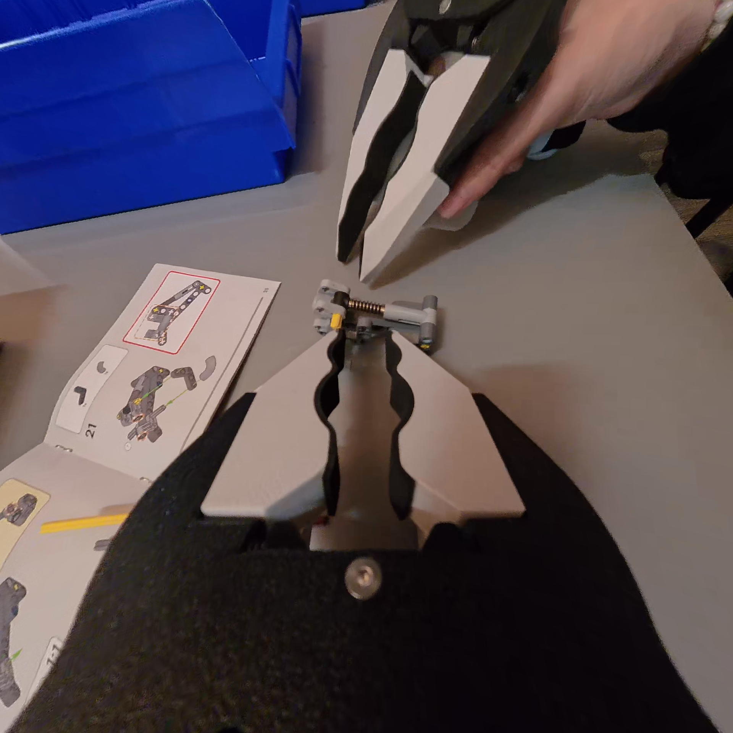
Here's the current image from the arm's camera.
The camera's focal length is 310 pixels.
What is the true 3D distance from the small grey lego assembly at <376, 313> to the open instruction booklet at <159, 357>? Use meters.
That's roughly 0.141 m.
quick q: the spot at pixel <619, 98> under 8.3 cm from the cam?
no
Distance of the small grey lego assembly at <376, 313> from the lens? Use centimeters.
Its depth is about 15.3 cm.
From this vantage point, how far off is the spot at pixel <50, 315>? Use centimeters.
Close to 22.2 cm.
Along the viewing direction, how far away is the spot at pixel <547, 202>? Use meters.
Roughly 0.194 m.
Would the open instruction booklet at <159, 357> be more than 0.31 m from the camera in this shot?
no
